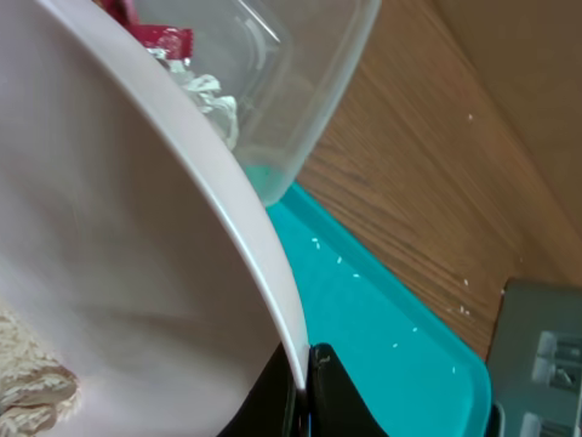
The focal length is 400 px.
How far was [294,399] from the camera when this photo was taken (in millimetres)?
69

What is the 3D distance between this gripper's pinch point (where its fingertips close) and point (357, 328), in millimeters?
278

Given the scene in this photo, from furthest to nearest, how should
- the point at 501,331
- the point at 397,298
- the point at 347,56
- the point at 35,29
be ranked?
the point at 501,331
the point at 397,298
the point at 347,56
the point at 35,29

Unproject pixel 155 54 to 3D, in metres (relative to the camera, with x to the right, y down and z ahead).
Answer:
(-0.071, -0.086, 0.209)

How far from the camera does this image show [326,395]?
66mm

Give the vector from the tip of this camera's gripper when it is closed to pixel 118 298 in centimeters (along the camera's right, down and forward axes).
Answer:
(-5.4, -1.0, 2.5)

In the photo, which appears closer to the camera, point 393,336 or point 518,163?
point 393,336

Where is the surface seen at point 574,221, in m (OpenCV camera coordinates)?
(0.488, 0.005, 0.655)

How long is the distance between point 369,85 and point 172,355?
0.347m

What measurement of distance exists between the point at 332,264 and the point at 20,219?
26.3 cm

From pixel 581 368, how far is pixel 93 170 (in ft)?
1.667

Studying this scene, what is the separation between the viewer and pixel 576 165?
0.561 meters

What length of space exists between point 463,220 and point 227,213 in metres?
0.464

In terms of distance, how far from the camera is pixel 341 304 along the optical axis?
35.0 cm

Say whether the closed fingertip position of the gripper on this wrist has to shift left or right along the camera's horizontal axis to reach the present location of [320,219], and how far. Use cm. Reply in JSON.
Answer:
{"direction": "right", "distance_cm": 2.3}

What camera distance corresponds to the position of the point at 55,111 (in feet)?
0.316

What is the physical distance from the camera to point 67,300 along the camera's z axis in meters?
0.123

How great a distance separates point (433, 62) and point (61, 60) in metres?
0.460

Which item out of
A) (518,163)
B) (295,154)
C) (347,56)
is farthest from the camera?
(518,163)

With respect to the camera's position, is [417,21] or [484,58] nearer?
[417,21]

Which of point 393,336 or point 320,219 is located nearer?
point 320,219

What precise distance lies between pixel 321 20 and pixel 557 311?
1.408 feet

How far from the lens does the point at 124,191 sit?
0.100 metres

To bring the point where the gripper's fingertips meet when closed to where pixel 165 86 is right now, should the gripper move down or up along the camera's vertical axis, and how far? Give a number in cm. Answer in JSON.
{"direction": "up", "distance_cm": 5.7}

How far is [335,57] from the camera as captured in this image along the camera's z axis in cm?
24.6

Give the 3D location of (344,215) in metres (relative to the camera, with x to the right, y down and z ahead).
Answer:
(0.051, -0.003, 0.366)

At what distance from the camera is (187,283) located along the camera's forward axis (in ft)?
0.350
